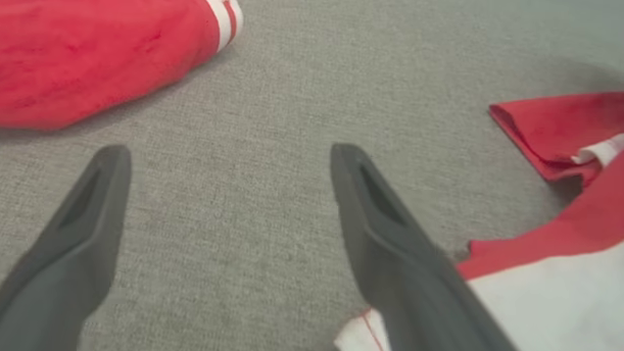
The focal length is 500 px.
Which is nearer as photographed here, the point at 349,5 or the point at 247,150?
the point at 247,150

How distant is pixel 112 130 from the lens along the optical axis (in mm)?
198

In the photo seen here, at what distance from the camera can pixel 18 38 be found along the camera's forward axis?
17.3 centimetres

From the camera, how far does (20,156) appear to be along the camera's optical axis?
180 millimetres

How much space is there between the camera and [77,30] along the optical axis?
0.189m

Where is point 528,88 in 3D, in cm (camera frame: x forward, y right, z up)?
(29.5, 12.0, 5.0)

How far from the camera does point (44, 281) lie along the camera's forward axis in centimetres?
7.0

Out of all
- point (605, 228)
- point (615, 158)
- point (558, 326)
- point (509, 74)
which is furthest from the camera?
point (509, 74)

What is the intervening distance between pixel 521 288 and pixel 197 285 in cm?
9.9

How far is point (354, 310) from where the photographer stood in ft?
0.577

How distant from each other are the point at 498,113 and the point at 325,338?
15.4 centimetres

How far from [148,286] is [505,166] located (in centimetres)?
16.7

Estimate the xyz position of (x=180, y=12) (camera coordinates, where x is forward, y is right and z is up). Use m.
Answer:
(0.216, -0.059, 0.073)

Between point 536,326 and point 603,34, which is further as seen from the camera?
point 603,34

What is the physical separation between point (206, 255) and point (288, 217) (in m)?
0.035

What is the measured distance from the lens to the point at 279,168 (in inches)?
8.11

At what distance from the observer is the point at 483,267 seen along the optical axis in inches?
6.75

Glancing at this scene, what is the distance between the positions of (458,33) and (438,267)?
279mm

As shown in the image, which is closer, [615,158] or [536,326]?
[536,326]

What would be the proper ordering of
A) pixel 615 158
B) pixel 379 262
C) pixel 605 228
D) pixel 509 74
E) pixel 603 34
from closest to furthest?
pixel 379 262 < pixel 605 228 < pixel 615 158 < pixel 509 74 < pixel 603 34

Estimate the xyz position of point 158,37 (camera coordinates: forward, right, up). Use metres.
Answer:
(0.205, -0.065, 0.059)

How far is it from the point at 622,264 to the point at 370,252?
0.393 feet

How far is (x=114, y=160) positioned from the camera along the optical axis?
93 millimetres
